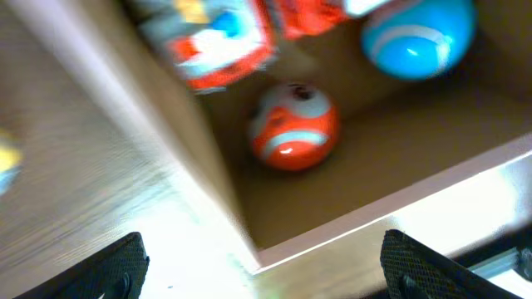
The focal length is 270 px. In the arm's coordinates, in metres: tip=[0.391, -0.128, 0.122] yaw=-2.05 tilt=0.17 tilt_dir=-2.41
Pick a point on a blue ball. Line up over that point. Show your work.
Blue ball: at (418, 32)
Going straight down, the gripper lands at: (240, 109)
Error right in the image ≈ 0.093 m
Error up in the image ≈ 0.061 m
Image right, in the arm's axes = (cos(yaw), sin(yaw)) = (cos(-2.05), sin(-2.05)) = (-0.461, -0.887)
Image up, in the arm's axes = (-sin(yaw), cos(yaw)) = (0.887, -0.461)
Move = error right * image right + error up * image up = 0.093 * (-0.461, -0.887) + 0.061 * (0.887, -0.461) = (0.011, -0.111) m
New position = tip + move = (0.391, -0.128) + (0.011, -0.111) = (0.402, -0.239) m
Length of the move = sqrt(0.011^2 + (-0.111)^2) = 0.112 m
Lined up to begin with (within 0.02 m)? 0.112 >= 0.02, so no
